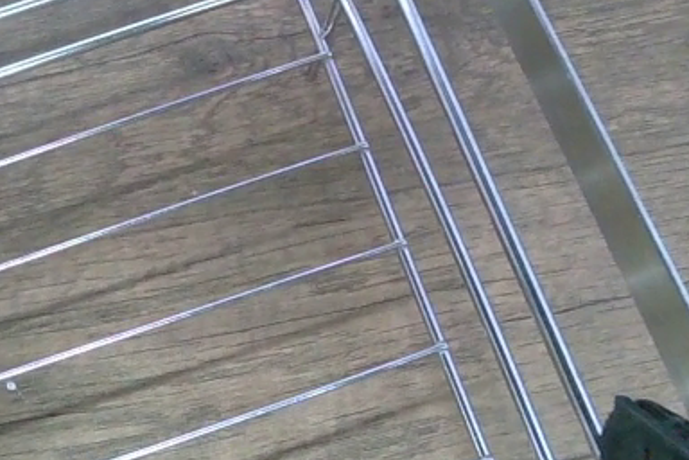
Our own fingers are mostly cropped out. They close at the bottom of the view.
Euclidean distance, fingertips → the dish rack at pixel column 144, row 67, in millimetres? approx 168 millimetres
